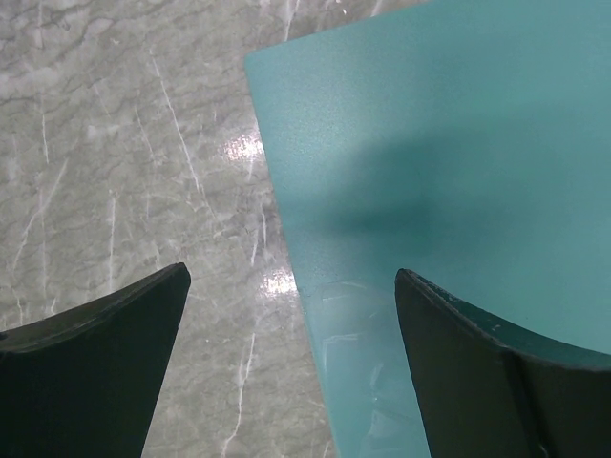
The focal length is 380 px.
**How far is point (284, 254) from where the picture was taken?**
241 mm

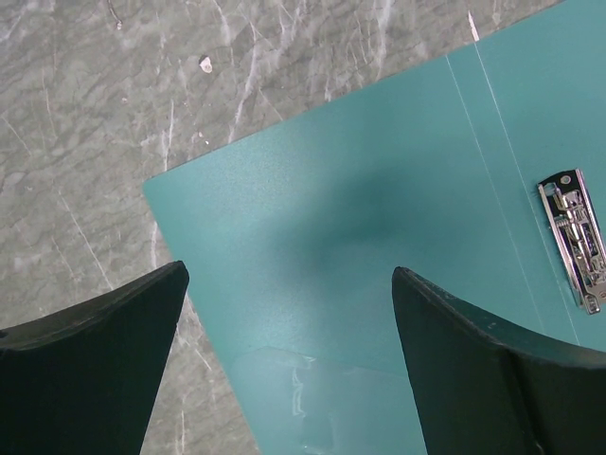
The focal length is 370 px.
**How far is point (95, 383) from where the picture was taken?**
86 mm

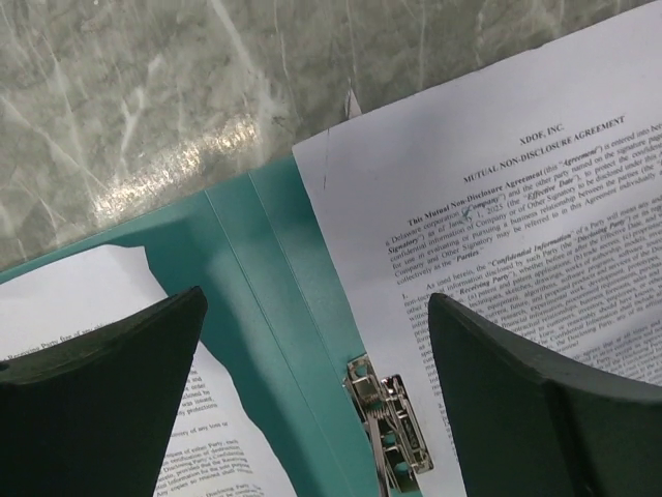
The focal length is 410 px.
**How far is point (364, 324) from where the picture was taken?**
201 mm

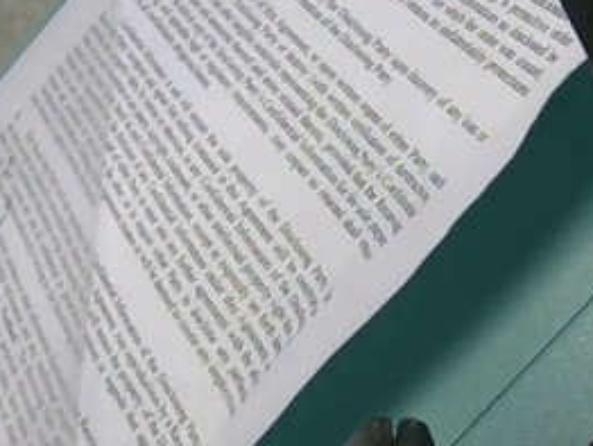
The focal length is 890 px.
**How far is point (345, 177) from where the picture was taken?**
216 mm

